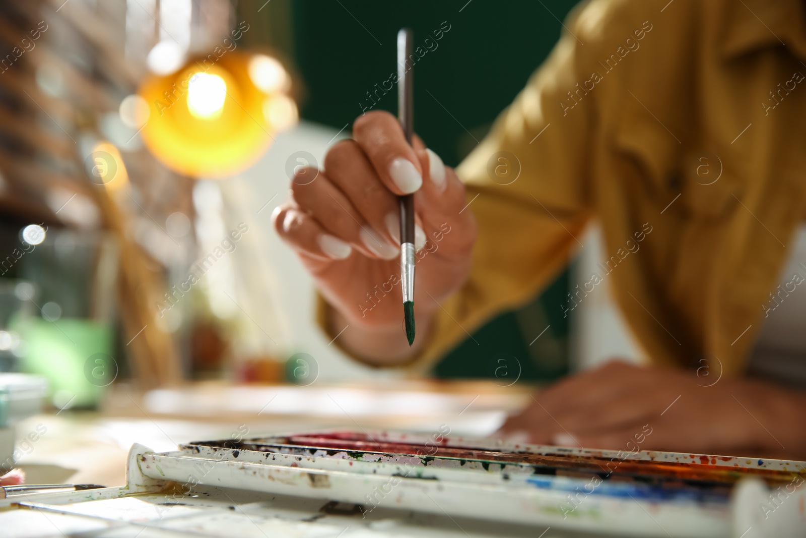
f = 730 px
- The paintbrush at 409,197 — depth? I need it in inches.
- 12.4 in.
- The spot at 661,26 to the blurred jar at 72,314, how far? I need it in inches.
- 20.8 in.
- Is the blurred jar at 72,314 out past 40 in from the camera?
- No.
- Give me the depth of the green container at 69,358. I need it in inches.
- 21.4 in.
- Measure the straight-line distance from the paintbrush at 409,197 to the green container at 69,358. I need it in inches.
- 13.9 in.
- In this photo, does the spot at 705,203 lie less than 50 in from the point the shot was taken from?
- Yes.
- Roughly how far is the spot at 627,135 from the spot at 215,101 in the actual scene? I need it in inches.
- 15.4 in.
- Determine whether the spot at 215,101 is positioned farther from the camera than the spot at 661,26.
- Yes.
